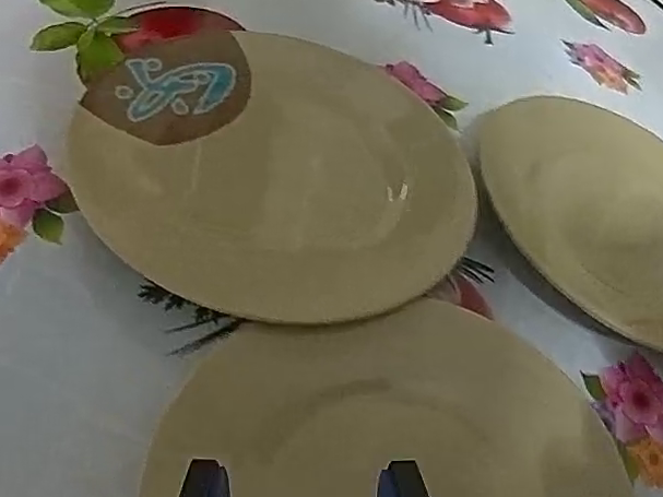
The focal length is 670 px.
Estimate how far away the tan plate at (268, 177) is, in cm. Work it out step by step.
True span ≈ 14.6 cm
Edge pixels: (77, 107), (464, 250)
Span in pixels = √((464 - 77)² + (250 - 107)²) = 413 px
Distance from the camera = focal length · true span / span in pixels = 670 · 14.6 / 413 = 23.7 cm
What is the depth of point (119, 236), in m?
0.20
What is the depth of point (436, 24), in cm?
34.7
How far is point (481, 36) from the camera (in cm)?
35.2
